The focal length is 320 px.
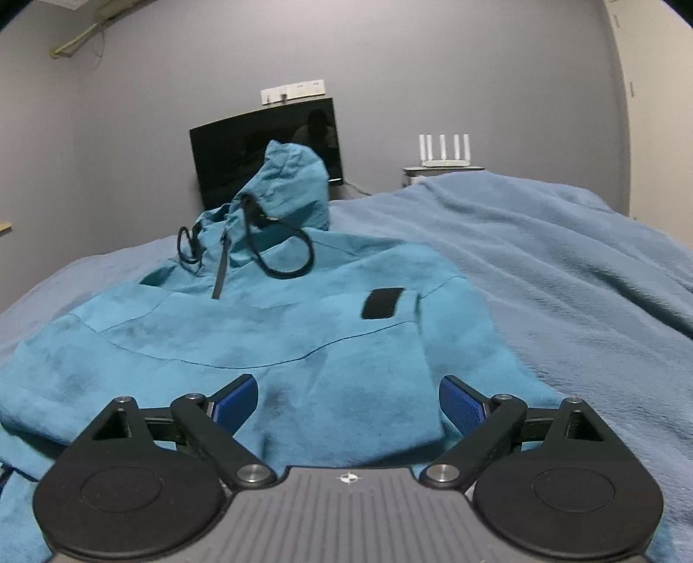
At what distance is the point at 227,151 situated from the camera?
145.8cm

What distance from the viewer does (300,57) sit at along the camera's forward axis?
54.48 inches

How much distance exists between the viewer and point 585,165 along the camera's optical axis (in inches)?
62.16

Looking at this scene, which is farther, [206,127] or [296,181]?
[206,127]

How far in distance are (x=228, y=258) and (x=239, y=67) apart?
1618 millimetres

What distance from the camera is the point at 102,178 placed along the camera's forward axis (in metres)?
1.583

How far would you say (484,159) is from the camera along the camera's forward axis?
160.6 cm

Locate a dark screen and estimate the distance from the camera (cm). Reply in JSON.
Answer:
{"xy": [225, 160], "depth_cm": 148.0}

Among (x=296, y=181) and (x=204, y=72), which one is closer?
(x=296, y=181)

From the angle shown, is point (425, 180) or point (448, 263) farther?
point (425, 180)

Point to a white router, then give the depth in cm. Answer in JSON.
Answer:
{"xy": [444, 152], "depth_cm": 159.9}

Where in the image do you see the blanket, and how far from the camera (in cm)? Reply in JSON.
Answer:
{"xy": [563, 282], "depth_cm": 31.7}

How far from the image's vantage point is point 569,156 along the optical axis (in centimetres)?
156.5

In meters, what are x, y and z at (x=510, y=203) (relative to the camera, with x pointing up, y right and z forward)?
(0.180, 0.296, 0.532)

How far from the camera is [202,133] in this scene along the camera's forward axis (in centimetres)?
139.2

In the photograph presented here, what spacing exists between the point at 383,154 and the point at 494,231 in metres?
1.333

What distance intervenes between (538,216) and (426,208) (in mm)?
256

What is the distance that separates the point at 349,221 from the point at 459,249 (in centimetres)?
28.2

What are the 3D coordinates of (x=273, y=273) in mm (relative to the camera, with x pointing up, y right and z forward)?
(36, -109, 436)

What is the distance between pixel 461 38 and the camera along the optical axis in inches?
51.49
